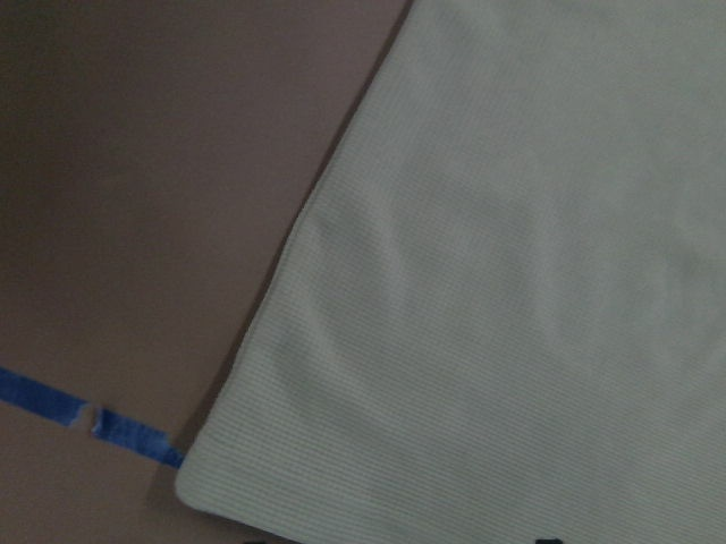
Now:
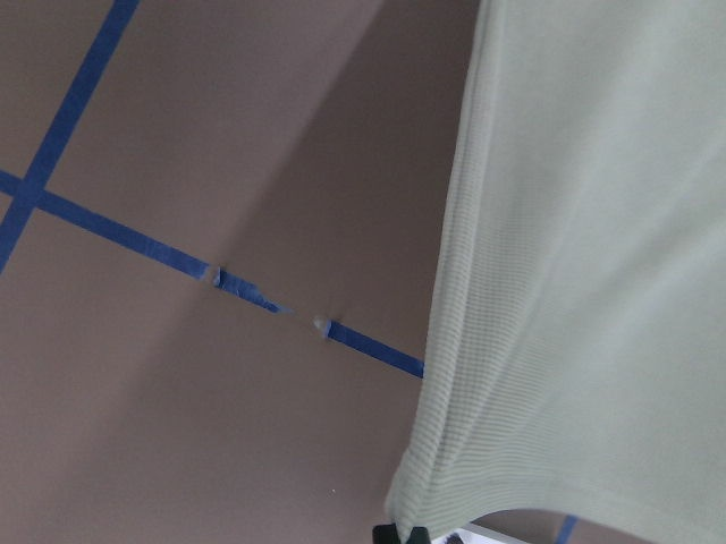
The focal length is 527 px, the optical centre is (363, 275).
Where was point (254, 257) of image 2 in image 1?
[160, 388]
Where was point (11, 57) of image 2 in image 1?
out of view
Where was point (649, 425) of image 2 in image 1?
out of view
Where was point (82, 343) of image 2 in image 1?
out of view
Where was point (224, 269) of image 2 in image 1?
[109, 408]
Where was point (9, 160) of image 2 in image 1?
out of view
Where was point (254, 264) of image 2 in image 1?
[160, 399]
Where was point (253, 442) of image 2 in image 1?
out of view
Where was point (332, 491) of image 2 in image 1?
out of view
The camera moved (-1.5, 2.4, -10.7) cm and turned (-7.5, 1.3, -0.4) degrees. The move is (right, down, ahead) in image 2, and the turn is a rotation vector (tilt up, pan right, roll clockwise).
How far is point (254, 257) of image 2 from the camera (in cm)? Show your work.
Same point in image 1: (160, 388)
Lens distortion: small
Corrected for the turn = (160, 388) rotated by (7.5, -1.3, 0.4) degrees = (150, 317)
Parallax in x = 150 − 254 = -104 px
Pixels from centre = 150 − 363 = -213 px
Depth = (focal length × move right − pixels from centre × move ahead) ÷ parallax = (527 × (-1.5) − (-213) × (-10.7)) ÷ (-104) = (-790.5 − 2279.1) ÷ (-104) = -3069.6 ÷ (-104) = 29.5 cm
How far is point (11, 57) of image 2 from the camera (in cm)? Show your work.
Same point in image 1: out of view, so can't triangulate
Depth by eye ≈ 25.1 cm
